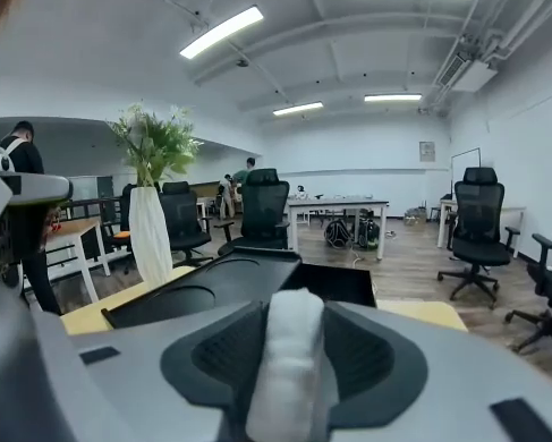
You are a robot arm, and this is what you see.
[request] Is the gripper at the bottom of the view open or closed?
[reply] The gripper looks closed, with its parts meeting around the pale piece in the middle.
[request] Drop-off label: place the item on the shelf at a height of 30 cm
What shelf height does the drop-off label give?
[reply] 30 cm
[request] Point (197,136) is how far from the camera in m?
[reply] approx. 3.34m
[request] With point (166,118) as zero, what's the depth of point (289,162) in m?
[reply] approx. 2.51m
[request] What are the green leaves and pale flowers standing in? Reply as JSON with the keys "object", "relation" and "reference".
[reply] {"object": "green leaves and pale flowers", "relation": "in", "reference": "white vase"}
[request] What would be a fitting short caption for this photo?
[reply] Gripper's view of an office workspace
[request] Say whether the vase seen at (150,235) sits closer to the lens than the box seen at (268,277) does.
[reply] nope
